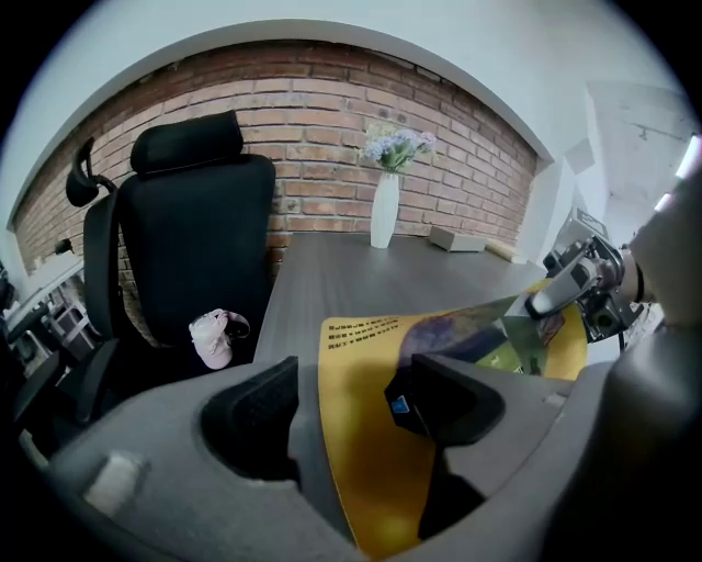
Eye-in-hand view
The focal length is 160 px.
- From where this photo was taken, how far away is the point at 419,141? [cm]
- 32.3 centimetres
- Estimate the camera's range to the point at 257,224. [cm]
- 41.7 centimetres
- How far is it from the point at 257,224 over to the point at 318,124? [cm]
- 37.0 centimetres
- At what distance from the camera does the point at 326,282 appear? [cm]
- 29.5 centimetres
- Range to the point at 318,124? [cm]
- 40.7 centimetres
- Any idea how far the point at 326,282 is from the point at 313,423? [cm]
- 21.8 centimetres
